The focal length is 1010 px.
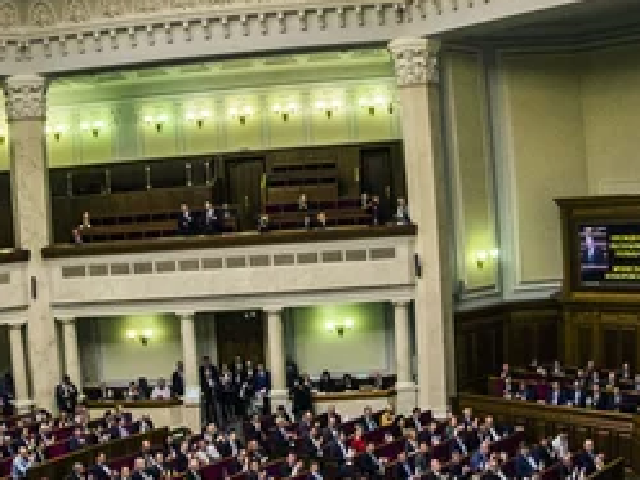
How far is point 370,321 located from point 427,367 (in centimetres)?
325

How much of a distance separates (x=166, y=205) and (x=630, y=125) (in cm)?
1078

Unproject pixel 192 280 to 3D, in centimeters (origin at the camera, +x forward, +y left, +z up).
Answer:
(2141, 275, -86)

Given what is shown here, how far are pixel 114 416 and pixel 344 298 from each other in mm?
5379

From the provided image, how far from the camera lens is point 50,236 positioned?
72.9 feet

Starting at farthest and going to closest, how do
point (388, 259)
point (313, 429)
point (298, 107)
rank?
point (298, 107) → point (388, 259) → point (313, 429)

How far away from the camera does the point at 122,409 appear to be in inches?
846

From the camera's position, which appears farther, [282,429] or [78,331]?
[78,331]

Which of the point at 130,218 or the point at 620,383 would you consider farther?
the point at 130,218

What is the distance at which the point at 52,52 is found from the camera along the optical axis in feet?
71.3

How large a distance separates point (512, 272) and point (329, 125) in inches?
236

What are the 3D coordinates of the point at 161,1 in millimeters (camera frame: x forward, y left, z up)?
(21049, 3355, 5023)

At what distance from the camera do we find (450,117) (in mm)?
21249

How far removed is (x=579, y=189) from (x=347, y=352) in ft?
21.2

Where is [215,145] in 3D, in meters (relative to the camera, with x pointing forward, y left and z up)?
(25.32, 2.66, 2.38)

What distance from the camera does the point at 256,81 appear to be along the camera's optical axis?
24976 mm

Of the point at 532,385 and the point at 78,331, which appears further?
the point at 78,331

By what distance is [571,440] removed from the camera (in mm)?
17930

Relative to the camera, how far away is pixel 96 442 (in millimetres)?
17999

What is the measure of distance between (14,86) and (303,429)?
33.0 ft

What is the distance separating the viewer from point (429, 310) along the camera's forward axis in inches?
811

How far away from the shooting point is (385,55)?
24.0 metres

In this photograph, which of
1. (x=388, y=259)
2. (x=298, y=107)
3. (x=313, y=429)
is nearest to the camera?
(x=313, y=429)
